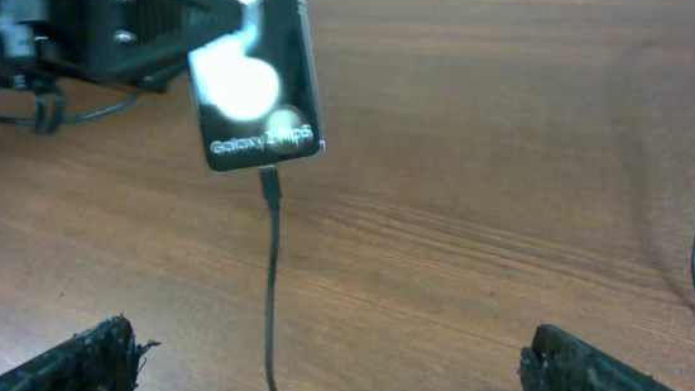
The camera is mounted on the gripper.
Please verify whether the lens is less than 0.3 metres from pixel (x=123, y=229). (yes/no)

no

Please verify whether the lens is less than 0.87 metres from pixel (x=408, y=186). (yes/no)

yes

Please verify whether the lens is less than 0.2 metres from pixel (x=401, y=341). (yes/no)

no

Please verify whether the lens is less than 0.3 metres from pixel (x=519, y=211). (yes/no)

no

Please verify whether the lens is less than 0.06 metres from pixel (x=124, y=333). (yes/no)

no

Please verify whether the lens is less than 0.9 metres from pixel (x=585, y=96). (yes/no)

yes

